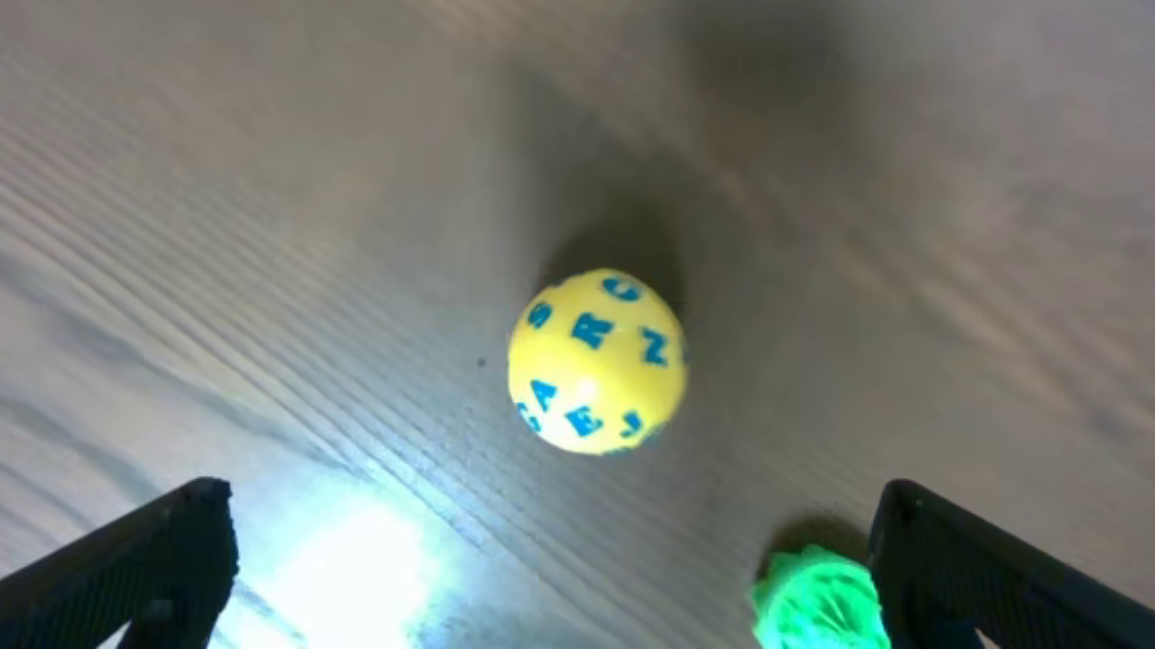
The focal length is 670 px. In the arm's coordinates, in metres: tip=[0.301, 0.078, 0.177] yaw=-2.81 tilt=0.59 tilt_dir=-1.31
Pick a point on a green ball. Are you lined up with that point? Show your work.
Green ball: at (825, 598)
Going straight down, the gripper lands at: (517, 417)
Gap right in the image ≈ 0.116 m
Gap up in the image ≈ -0.064 m
Image right, in the arm's axes = (cos(yaw), sin(yaw)) = (cos(-2.81), sin(-2.81)) = (-0.946, -0.326)
Image up, in the arm's axes = (-sin(yaw), cos(yaw)) = (0.326, -0.946)
Move = gap right × image right + gap up × image up = 0.116 × (-0.946, -0.326) + (-0.064) × (0.326, -0.946) = (-0.131, 0.023) m
New position = tip + move = (0.301, 0.078) + (-0.131, 0.023) = (0.170, 0.101) m
Distance to move = √((-0.131)² + 0.023²) = 0.133 m
Lined up (within 0.02 m)? 0.133 ≥ 0.02, so no
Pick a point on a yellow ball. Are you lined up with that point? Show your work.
Yellow ball: at (599, 360)
Going straight down, the gripper lands at: (517, 417)
Gap right in the image ≈ 0.025 m
Gap up in the image ≈ 0.023 m
Image right, in the arm's axes = (cos(yaw), sin(yaw)) = (cos(-2.81), sin(-2.81)) = (-0.946, -0.326)
Image up, in the arm's axes = (-sin(yaw), cos(yaw)) = (0.326, -0.946)
Move = gap right × image right + gap up × image up = 0.025 × (-0.946, -0.326) + 0.023 × (0.326, -0.946) = (-0.016, -0.030) m
New position = tip + move = (0.301, 0.078) + (-0.016, -0.030) = (0.285, 0.048) m
Distance to move = √((-0.016)² + (-0.030)²) = 0.034 m
Lined up (within 0.02 m)? 0.034 ≥ 0.02, so no
